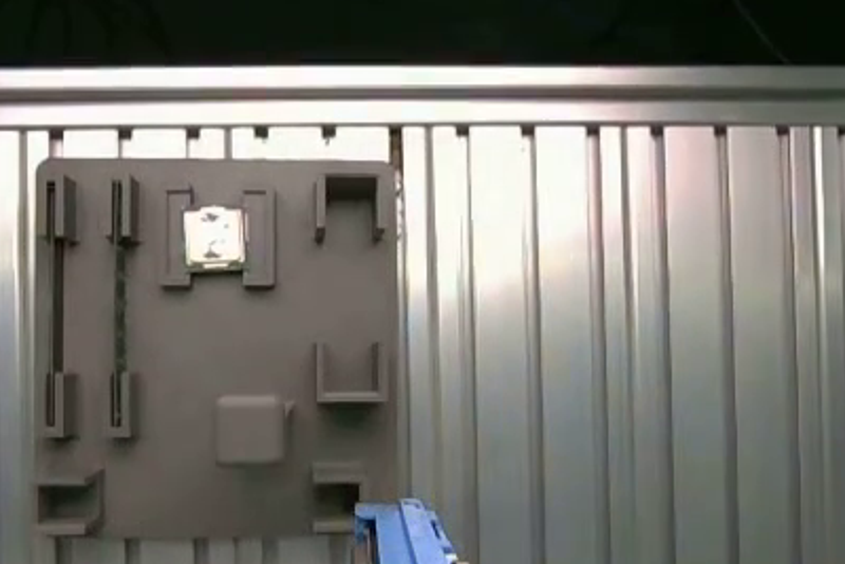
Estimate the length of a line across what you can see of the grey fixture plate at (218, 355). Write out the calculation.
Real size ≈ 21.7 cm
Edges: (216, 161), (216, 537)
Apparent size = 537 - 161 = 376 px
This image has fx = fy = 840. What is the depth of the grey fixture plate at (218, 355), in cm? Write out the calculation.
Depth = focal length × real size / apparent size = 840 × 21.7 / 376 = 48.5 cm
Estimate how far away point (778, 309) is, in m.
0.510
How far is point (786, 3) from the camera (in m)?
1.375
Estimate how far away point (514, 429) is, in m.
0.499
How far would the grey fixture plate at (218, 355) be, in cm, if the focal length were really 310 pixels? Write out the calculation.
Depth = focal length × real size / apparent size = 310 × 21.7 / 376 = 17.9 cm
